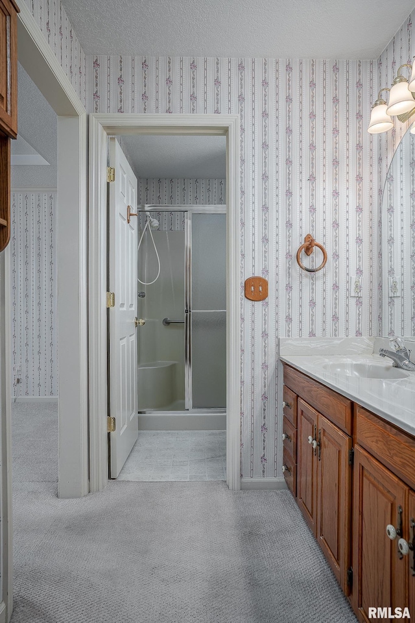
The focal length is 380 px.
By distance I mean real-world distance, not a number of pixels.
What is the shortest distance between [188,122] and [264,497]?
7.37 feet

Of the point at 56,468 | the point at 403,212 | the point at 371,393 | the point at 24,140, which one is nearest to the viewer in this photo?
the point at 371,393

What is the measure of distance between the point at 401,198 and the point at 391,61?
2.61ft

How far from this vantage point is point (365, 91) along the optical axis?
231 centimetres

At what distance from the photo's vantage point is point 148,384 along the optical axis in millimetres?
3697

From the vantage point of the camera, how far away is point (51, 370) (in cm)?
452

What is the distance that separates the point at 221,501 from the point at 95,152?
215 centimetres

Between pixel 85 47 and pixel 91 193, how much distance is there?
0.82 metres

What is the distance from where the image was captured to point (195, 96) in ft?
7.49

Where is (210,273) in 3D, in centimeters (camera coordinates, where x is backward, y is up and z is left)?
(-375, 37, -3)

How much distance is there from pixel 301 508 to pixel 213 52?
8.36 ft

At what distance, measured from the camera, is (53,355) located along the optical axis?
14.8 ft

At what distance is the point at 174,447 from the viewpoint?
3078mm

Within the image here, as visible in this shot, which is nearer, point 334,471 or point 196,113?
point 334,471

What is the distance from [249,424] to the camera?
233cm

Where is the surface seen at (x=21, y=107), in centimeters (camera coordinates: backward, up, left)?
(-280, 150, 137)

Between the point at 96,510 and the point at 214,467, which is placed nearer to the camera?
the point at 96,510

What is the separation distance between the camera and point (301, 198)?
91.1 inches

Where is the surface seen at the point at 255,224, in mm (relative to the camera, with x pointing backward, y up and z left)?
(-2307, 525, -289)

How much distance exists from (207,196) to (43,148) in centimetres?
171

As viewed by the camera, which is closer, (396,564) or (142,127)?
(396,564)

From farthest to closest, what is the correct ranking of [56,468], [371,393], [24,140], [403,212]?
[24,140]
[56,468]
[403,212]
[371,393]

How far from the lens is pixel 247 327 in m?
2.32
